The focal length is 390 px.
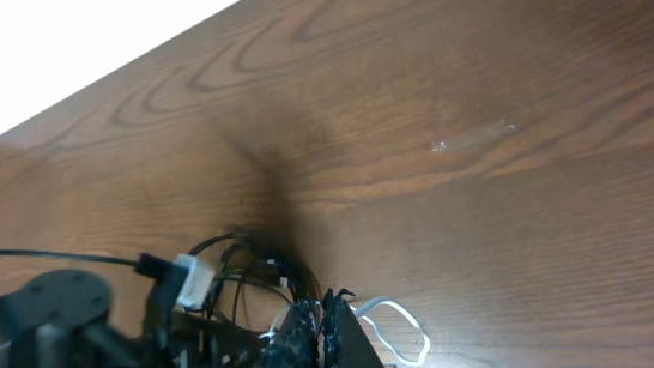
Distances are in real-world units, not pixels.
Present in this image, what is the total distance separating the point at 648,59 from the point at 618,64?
21 mm

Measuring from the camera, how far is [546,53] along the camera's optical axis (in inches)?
15.50

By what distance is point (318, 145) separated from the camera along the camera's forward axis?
49.5cm

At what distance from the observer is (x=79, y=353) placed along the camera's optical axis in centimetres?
24.8

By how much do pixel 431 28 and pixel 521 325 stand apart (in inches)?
12.84

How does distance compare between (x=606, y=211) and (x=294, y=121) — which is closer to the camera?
(x=606, y=211)

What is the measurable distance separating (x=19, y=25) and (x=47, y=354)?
0.57 m

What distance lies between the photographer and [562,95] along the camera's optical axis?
382 mm

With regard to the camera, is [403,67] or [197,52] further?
[197,52]

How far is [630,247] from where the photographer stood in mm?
342

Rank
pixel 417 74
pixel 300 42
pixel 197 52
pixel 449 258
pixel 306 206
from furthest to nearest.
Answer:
pixel 197 52, pixel 300 42, pixel 306 206, pixel 417 74, pixel 449 258

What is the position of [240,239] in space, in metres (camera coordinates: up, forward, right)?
(-0.076, 0.529, -0.120)

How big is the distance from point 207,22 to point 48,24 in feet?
0.80

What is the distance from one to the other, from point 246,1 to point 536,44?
0.41m

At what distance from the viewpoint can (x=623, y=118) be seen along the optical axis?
0.36 metres

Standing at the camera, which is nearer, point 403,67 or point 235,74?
point 403,67

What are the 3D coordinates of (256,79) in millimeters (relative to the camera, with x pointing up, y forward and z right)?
(149, 556, -101)

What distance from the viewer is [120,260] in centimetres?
62.0

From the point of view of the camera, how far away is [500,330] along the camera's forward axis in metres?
0.38

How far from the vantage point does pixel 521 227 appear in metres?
0.38

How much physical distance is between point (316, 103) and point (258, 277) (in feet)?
0.79

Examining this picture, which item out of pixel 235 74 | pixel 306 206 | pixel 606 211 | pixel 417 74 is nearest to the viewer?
pixel 606 211

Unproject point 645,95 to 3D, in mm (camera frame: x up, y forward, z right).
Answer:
(77, 353, 277)
